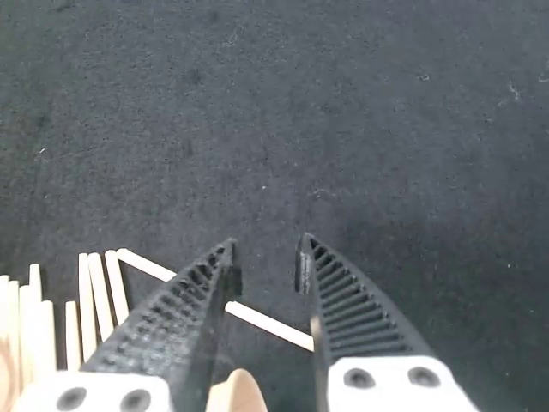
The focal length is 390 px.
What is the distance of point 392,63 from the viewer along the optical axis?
0.219 metres

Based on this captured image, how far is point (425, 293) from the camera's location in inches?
7.00

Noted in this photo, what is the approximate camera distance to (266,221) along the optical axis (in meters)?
0.198

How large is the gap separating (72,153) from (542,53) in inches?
10.46

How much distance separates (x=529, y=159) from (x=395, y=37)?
3.83 inches

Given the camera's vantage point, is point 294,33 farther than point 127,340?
Yes

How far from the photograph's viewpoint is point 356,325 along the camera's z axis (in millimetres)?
99

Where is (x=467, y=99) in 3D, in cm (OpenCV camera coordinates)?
(10.4, -5.3, 20.6)

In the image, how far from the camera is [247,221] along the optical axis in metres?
0.199

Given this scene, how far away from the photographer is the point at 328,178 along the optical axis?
0.660 ft

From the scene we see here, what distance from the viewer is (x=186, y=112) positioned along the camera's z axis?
22.4 centimetres

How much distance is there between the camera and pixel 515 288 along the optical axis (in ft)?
0.571

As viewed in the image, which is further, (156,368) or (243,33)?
(243,33)

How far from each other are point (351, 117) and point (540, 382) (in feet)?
0.485

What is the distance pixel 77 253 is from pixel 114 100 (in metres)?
0.092

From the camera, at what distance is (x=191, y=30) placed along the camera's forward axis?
0.243m

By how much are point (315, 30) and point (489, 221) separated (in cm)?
14.3

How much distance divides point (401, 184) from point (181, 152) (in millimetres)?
119

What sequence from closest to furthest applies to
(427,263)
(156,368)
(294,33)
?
(156,368) → (427,263) → (294,33)

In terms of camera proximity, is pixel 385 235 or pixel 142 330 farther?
pixel 385 235

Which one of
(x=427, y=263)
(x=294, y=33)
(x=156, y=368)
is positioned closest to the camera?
(x=156, y=368)

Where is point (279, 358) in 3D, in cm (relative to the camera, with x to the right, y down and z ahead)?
(0.4, 7.1, 17.6)

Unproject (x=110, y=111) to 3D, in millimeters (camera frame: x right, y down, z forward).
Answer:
(-94, -53, 231)
